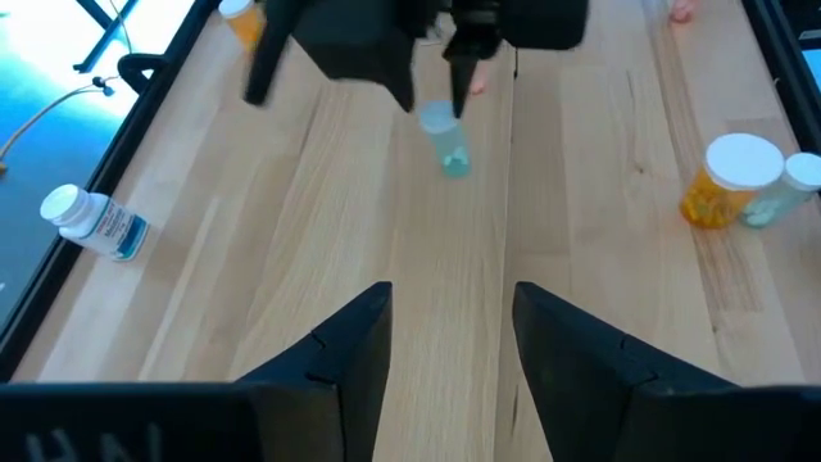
<question>The camera defines the axes x right, y down, z forward. What's the position of the white bottle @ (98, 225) relative to it in millimetres?</question>
<answer>(-311, -10, 404)</answer>
